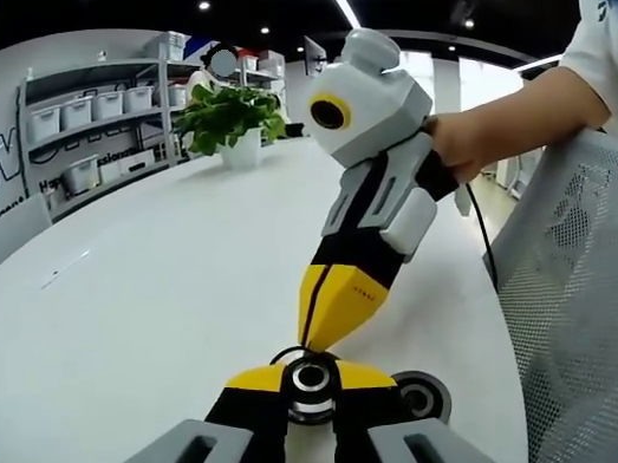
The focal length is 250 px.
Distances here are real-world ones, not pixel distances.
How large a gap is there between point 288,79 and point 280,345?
6049 mm

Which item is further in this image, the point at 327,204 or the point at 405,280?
the point at 327,204

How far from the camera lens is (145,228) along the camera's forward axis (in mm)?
385

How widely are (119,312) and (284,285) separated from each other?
0.571 feet

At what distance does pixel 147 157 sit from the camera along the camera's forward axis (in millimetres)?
2107

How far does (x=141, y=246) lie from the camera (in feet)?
1.051

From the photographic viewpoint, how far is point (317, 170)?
653mm

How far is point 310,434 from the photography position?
98 mm

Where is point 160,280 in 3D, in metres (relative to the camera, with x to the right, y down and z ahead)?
(-0.164, 0.050, 0.235)

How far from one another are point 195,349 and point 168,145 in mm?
2611

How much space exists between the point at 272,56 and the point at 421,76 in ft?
10.624

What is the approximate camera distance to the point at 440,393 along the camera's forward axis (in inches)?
3.69

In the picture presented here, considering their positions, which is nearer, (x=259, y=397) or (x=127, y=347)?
(x=259, y=397)

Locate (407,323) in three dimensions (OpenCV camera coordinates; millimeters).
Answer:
(72, 67, 166)

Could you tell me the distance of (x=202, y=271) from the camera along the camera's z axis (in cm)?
24.9

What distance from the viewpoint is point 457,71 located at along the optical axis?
406.6 cm

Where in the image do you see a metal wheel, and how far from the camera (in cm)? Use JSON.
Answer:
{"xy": [312, 393], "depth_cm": 10.2}

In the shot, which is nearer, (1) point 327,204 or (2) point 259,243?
(2) point 259,243
